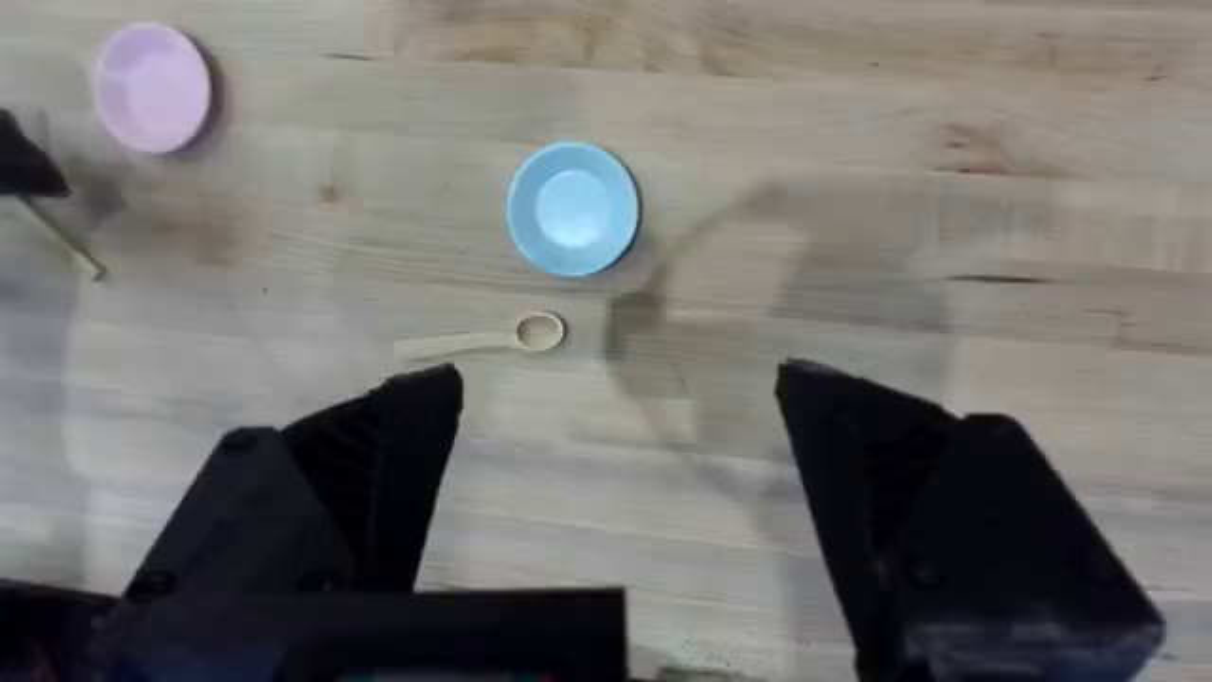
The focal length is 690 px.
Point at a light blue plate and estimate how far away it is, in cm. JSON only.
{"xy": [574, 196], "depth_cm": 41.5}
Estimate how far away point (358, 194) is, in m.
0.44
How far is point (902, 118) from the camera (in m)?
0.39
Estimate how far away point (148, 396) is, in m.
0.47
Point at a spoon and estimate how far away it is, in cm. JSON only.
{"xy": [536, 334], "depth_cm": 43.2}
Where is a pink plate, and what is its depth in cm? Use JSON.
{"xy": [154, 76], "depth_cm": 43.8}
